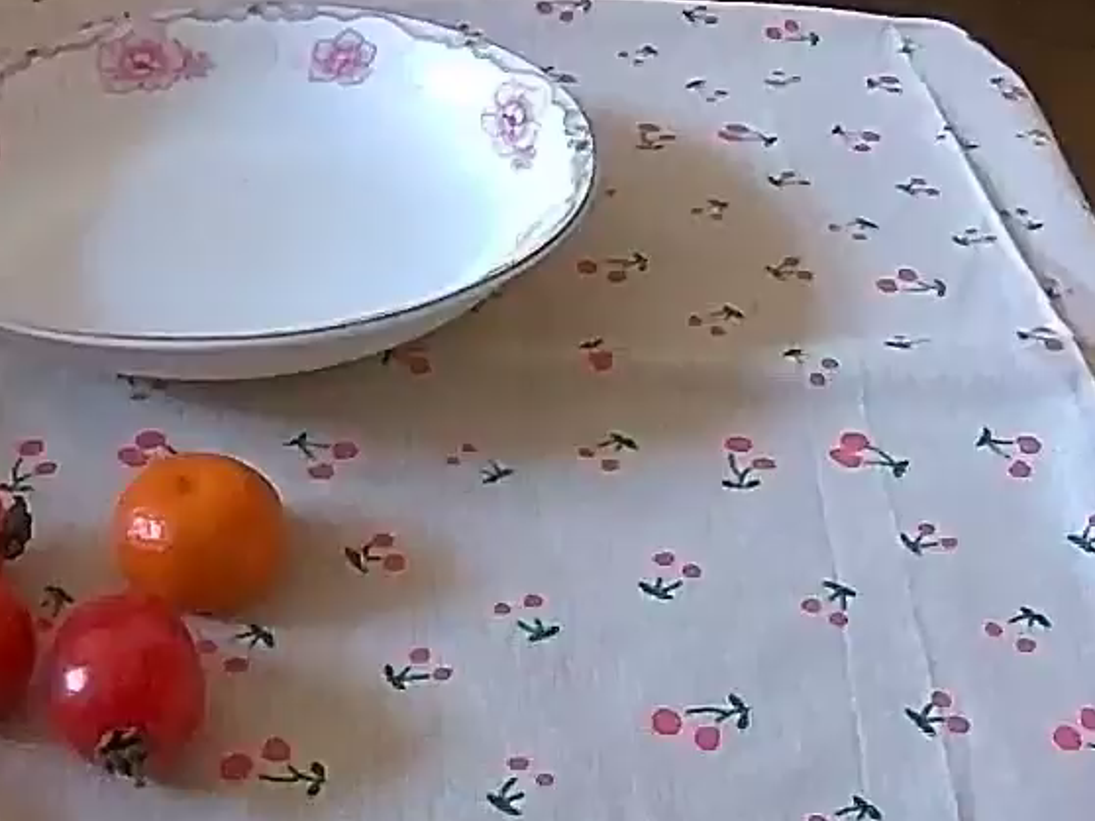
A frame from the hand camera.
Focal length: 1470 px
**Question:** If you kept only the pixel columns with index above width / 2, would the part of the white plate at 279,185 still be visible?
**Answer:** no

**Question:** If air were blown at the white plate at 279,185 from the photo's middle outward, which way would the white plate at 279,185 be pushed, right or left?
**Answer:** left

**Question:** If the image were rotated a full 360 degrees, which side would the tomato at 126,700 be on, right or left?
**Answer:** left

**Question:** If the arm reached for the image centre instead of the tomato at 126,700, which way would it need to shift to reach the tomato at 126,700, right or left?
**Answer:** left

